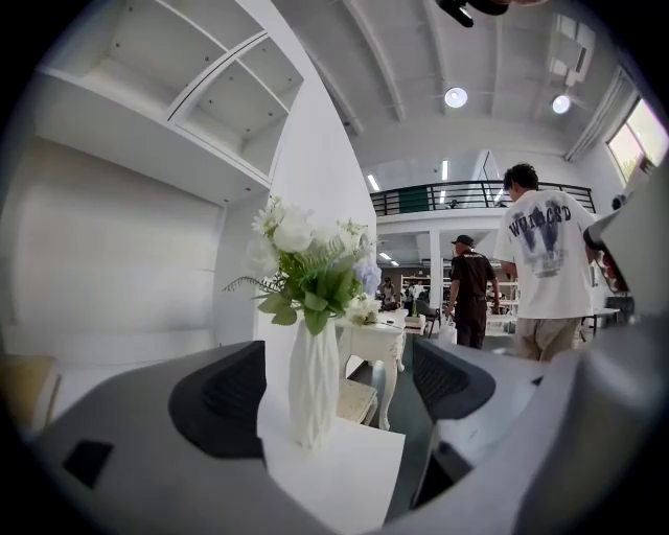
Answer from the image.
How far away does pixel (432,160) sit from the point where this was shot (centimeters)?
It's 356.6 cm away.
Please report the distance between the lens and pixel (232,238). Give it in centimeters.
Close to 43.7 cm.
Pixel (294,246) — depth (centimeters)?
14.9 cm, roughly.
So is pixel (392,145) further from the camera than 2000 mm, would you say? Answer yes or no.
Yes.
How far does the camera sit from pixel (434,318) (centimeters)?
Roughly 263.6 cm.
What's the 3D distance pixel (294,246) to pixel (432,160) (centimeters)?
approx 532.3 cm
